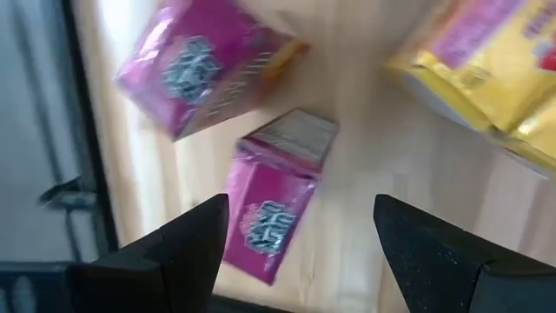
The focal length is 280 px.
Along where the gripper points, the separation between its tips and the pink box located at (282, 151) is 3.5 centimeters.
